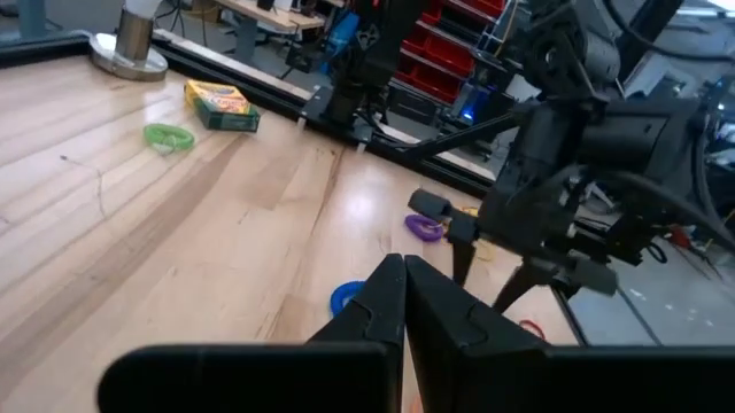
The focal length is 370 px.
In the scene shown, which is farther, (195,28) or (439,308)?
(195,28)

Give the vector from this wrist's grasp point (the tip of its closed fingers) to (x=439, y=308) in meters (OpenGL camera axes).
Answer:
(0.003, 0.000, 0.037)

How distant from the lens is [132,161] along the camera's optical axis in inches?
14.77

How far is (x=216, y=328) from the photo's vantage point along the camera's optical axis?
26.3cm

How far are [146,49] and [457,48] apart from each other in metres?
3.822

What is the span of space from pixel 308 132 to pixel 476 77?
3.717 m

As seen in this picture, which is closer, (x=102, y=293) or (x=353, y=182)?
(x=102, y=293)

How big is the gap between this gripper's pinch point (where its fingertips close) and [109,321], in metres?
0.225

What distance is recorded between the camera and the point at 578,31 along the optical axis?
0.289m

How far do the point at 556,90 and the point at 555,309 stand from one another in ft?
0.959

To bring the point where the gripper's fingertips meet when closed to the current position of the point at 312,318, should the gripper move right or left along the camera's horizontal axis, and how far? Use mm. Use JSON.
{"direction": "left", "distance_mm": 57}

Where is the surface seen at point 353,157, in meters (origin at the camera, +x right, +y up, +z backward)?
(-0.028, 0.083, -0.594)

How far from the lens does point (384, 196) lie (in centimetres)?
52.9

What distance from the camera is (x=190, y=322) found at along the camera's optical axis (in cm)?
25.8

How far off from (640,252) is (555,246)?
1.895 ft

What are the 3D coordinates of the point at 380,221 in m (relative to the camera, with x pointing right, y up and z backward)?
(0.013, -0.015, -0.469)

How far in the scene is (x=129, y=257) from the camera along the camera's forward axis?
0.281 m

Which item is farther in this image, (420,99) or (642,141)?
(420,99)

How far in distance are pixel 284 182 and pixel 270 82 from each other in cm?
34.1

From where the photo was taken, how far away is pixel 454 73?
395.0 cm

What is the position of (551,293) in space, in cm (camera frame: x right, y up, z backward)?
(24.3, -11.2, -49.7)

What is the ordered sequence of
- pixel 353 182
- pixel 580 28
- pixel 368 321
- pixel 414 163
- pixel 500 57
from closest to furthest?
1. pixel 368 321
2. pixel 580 28
3. pixel 353 182
4. pixel 414 163
5. pixel 500 57

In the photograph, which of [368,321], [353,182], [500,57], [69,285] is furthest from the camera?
[500,57]

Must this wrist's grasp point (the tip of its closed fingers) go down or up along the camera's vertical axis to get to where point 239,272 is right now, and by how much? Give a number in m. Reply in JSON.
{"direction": "down", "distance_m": 0.034}

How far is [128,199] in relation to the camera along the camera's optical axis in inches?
13.02

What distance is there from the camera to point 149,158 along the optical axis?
15.34 inches

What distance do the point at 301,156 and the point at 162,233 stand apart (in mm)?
248
